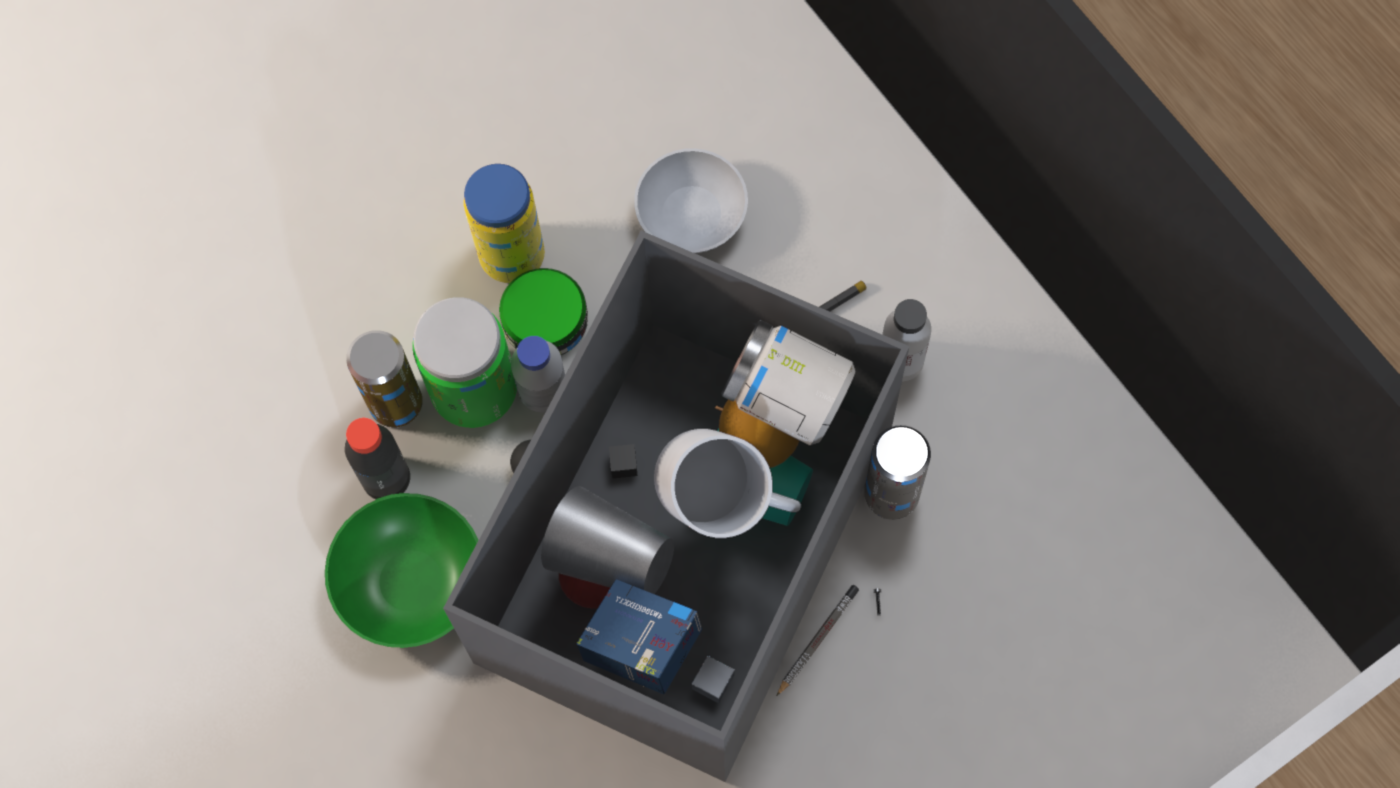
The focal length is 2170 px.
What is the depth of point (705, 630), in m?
2.032
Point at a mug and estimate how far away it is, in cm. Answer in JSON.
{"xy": [716, 483], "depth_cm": 194.4}
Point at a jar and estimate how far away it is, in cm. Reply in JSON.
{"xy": [789, 382], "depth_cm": 187.1}
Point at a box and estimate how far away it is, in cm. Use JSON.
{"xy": [639, 636], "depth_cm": 187.8}
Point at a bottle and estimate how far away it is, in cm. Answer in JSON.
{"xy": [911, 333], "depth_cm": 200.9}
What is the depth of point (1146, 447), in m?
2.087
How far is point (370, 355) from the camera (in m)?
1.987
